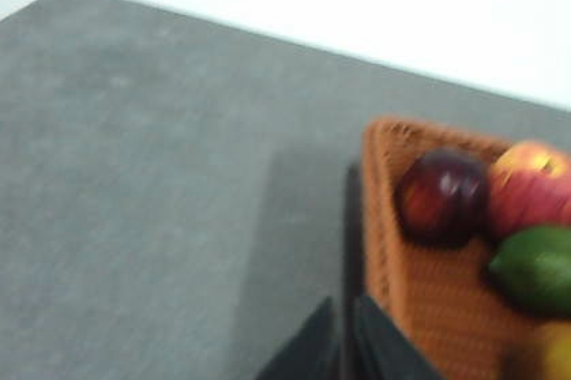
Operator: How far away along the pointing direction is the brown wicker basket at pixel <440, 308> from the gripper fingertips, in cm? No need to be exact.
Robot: Approx. 21cm
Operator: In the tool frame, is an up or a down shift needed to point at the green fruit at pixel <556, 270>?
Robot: Down
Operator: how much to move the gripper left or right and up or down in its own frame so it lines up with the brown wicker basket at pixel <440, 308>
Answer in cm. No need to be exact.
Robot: Right by 5cm, then down by 14cm
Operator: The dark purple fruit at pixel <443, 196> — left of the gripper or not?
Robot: No
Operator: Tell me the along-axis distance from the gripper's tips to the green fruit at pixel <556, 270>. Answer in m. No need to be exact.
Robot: Approx. 0.21m
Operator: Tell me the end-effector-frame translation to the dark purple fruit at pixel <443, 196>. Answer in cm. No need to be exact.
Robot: Right by 6cm, then down by 9cm, then forward by 26cm
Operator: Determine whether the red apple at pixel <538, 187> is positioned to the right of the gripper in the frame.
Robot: Yes
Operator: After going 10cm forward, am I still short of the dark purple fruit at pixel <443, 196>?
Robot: Yes
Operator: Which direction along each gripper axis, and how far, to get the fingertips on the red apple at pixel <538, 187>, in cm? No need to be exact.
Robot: Right by 12cm, then down by 8cm, then forward by 27cm
